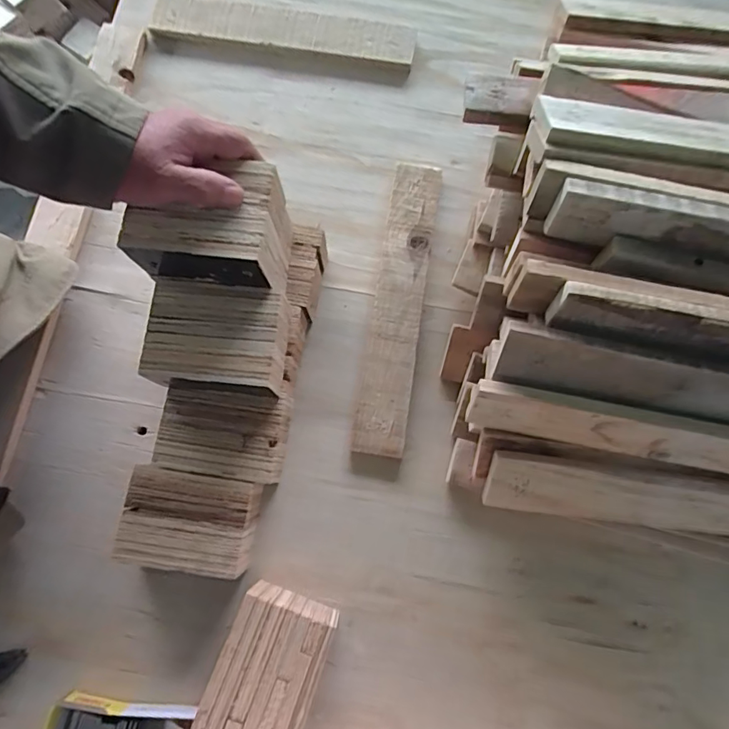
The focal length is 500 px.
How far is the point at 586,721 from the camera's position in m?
0.500

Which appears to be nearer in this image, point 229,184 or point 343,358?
point 229,184

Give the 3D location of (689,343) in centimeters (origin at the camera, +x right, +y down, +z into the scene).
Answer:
(27.5, -1.8, 41.3)

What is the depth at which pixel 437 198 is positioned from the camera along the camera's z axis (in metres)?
0.631

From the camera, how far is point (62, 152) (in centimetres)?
36.4

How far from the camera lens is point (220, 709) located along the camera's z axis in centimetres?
45.1

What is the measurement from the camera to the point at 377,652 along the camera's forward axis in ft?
1.711

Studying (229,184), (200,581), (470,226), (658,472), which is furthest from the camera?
(470,226)

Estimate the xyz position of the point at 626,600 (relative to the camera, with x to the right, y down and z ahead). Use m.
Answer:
(0.281, 0.252, 0.529)

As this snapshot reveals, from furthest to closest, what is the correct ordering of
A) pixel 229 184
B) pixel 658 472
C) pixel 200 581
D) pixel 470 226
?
pixel 470 226 → pixel 200 581 → pixel 658 472 → pixel 229 184

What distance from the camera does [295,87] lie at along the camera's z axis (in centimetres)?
68.0

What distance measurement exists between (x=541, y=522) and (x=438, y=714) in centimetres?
22.1

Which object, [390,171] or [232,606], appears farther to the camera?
[390,171]

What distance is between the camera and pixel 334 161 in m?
0.651

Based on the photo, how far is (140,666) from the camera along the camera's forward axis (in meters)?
0.508

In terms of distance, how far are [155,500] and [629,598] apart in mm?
503

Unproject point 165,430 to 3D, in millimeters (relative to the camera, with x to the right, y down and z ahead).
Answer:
(-199, 66, 501)

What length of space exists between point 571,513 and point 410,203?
0.405m

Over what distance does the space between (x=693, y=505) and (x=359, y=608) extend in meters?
0.354

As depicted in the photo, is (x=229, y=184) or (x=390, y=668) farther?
(x=390, y=668)

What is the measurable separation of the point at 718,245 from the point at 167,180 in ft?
1.510

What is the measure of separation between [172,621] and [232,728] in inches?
4.81

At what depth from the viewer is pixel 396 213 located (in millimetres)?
622
